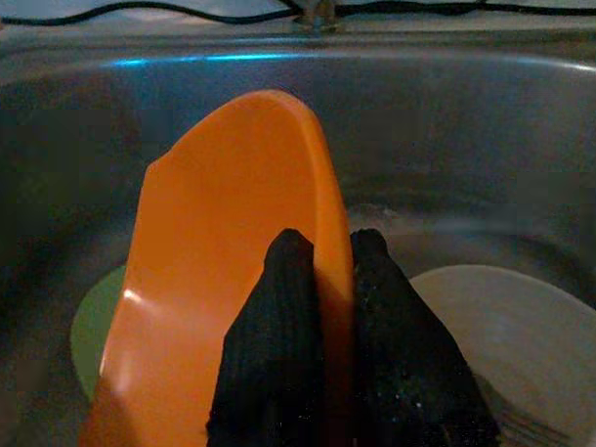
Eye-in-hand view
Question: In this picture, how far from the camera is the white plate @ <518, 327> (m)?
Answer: Roughly 0.284m from the viewpoint.

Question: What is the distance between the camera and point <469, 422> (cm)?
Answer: I'd say 5.3cm.

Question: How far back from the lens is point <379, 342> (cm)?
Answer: It's roughly 6.2cm from the lens.

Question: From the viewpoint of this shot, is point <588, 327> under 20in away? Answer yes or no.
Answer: Yes

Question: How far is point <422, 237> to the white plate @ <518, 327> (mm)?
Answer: I get 107mm.

